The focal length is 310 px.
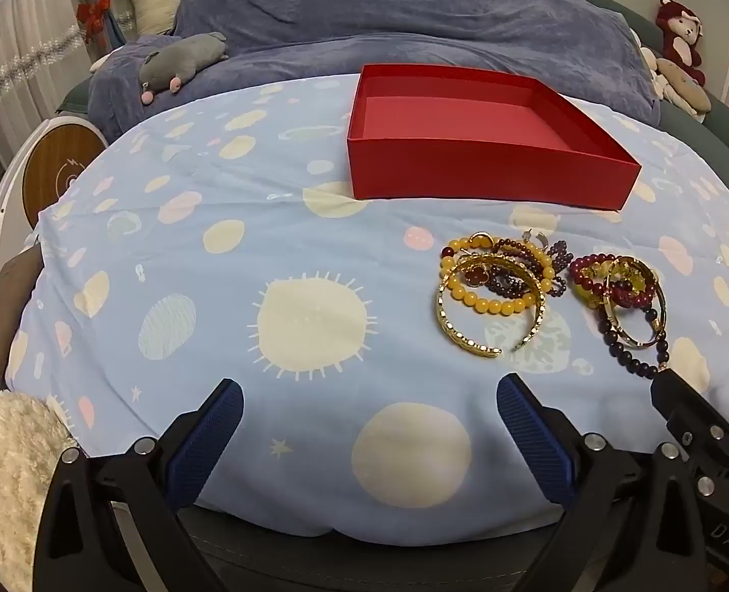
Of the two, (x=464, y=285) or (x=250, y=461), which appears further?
(x=464, y=285)

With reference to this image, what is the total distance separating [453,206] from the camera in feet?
0.681

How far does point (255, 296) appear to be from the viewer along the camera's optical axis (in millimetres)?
175

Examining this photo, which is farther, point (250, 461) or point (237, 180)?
point (237, 180)

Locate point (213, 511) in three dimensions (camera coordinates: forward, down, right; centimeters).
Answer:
(10.8, 10.1, -7.1)

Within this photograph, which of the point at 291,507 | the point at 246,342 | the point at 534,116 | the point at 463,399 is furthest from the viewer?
the point at 534,116

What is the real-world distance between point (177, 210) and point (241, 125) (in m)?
0.176

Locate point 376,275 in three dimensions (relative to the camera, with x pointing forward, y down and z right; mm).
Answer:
(178, -12, 7)

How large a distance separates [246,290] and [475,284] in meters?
0.134

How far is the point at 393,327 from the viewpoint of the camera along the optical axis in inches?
6.18

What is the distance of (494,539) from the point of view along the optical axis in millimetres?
95

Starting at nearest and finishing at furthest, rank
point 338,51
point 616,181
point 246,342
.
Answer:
point 246,342, point 616,181, point 338,51

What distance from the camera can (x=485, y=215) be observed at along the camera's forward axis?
0.201m

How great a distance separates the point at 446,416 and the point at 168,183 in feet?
1.080

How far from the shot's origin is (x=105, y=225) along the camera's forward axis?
0.243m

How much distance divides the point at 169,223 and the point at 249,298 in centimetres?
13.0

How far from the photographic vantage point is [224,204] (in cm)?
23.1

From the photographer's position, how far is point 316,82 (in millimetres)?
422

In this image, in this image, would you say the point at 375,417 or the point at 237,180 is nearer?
the point at 375,417

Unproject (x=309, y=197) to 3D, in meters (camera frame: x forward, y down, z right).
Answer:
(0.223, -0.073, -0.041)

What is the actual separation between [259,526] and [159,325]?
0.132 m

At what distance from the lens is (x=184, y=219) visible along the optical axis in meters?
0.226

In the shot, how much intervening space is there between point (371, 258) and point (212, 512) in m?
0.164
